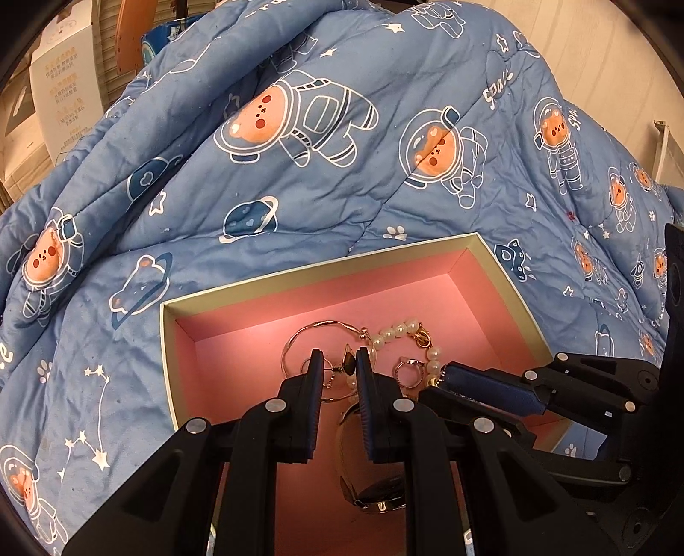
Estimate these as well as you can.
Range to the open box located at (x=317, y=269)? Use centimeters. around 12.9 cm
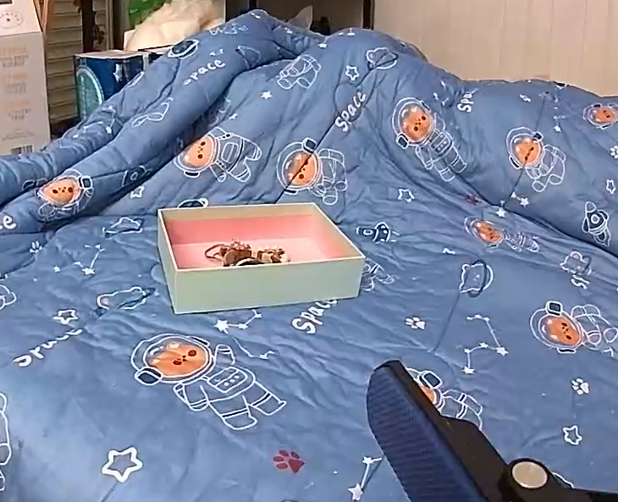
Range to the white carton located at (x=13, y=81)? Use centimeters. around 73.4 cm
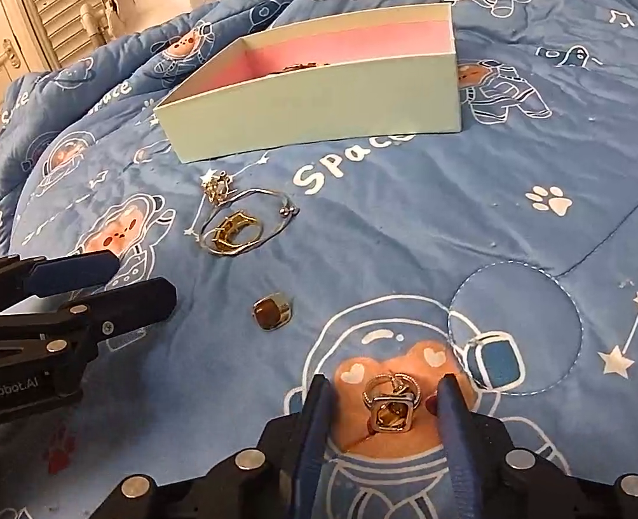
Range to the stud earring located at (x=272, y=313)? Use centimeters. around 14.6 cm
